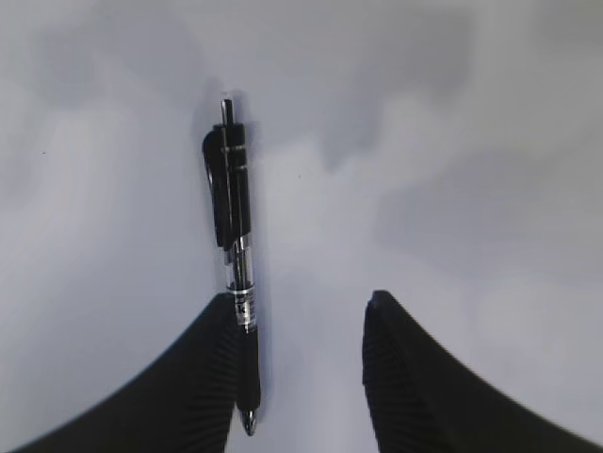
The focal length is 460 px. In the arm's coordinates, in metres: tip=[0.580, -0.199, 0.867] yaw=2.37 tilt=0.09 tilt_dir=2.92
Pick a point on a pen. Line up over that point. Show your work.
Pen: at (236, 227)
Where the gripper would land: (282, 205)
Gap right in the image: about -0.018 m
Gap up in the image: about -0.005 m
Image right, in the arm's axes = (cos(yaw), sin(yaw)) = (cos(2.37), sin(2.37)) = (-0.717, 0.697)
Image up, in the arm's axes = (-sin(yaw), cos(yaw)) = (-0.697, -0.717)
Move = gap right * image right + gap up * image up = -0.018 * (-0.717, 0.697) + (-0.005) * (-0.697, -0.717) = (0.016, -0.009) m
Target = tip + move = (0.580, -0.199) + (0.016, -0.009) = (0.596, -0.208) m
Distance to move = sqrt(0.016^2 + (-0.009)^2) = 0.018 m
Lined up before moving (within 0.02 m)? 0.018 < 0.02, so yes
